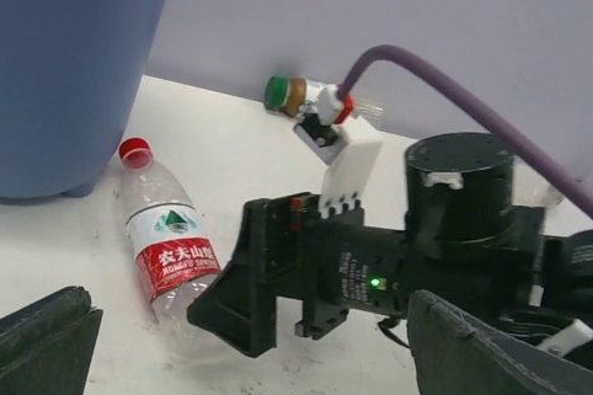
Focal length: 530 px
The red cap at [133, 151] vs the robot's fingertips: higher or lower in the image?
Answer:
higher
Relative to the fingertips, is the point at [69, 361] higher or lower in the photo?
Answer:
lower
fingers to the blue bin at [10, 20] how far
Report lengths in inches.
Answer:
approximately 11.3 inches
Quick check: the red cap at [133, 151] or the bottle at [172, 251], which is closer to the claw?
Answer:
the bottle
